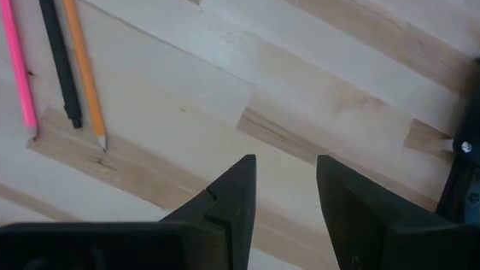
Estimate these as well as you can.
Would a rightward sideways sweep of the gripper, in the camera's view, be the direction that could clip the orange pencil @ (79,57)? no
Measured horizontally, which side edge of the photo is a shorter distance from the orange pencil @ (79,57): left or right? left
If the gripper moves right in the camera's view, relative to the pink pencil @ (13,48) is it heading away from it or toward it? away from it
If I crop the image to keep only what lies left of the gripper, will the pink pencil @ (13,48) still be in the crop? yes
